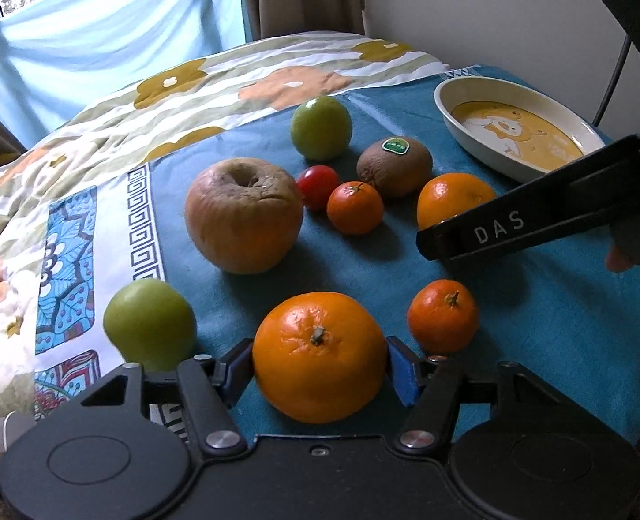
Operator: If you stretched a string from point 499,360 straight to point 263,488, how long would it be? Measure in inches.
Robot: 6.3in.
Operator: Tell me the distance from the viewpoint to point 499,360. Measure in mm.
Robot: 162mm.
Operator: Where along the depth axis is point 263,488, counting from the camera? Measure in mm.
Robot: 48mm.
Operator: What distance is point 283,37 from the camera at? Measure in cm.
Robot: 104.9cm.
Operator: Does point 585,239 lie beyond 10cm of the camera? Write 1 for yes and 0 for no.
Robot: 1
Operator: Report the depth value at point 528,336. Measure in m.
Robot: 0.168m.
